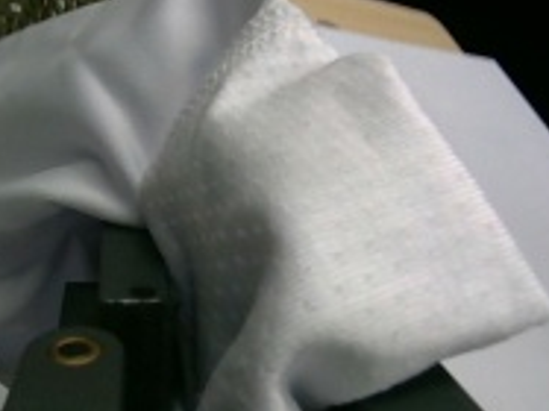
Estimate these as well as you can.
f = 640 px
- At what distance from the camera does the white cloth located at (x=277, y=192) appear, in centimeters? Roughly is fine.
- 8 centimeters.
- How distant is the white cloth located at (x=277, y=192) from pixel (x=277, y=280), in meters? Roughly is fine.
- 0.01 meters.
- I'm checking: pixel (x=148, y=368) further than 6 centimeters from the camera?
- Yes.
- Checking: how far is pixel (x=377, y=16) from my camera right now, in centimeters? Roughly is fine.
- 75 centimeters.
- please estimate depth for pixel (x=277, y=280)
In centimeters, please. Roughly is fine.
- 7 centimeters.
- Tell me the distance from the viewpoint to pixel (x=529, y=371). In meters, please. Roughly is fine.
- 0.48 meters.
